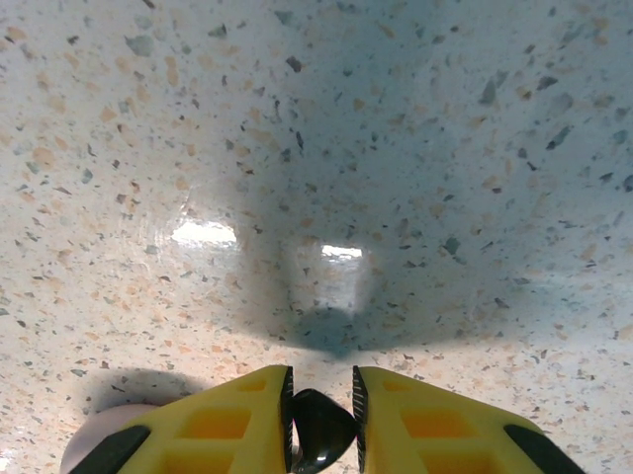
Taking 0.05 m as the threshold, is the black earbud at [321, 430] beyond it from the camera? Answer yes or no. yes
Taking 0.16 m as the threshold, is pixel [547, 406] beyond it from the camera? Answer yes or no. no
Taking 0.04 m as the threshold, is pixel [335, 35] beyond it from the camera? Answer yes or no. yes
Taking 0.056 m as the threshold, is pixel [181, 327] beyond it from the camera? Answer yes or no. yes
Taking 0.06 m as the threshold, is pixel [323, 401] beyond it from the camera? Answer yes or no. yes
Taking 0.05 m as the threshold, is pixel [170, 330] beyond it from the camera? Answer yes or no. yes
